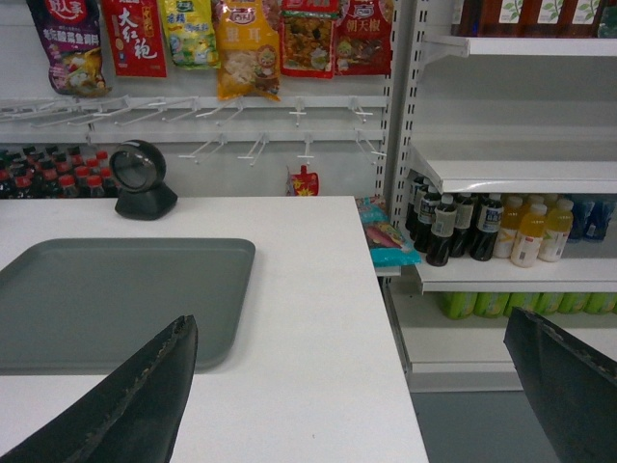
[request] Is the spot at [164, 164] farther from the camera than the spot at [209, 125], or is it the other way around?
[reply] The spot at [209, 125].
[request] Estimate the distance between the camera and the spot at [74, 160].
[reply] About 113 cm.
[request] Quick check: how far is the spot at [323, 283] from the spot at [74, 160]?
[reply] About 97 cm.
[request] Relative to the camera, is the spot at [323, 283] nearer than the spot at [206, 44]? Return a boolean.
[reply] True
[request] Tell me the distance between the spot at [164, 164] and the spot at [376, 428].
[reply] About 57 cm.
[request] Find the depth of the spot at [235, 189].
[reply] About 124 cm.
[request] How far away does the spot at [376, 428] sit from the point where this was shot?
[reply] About 35 cm.
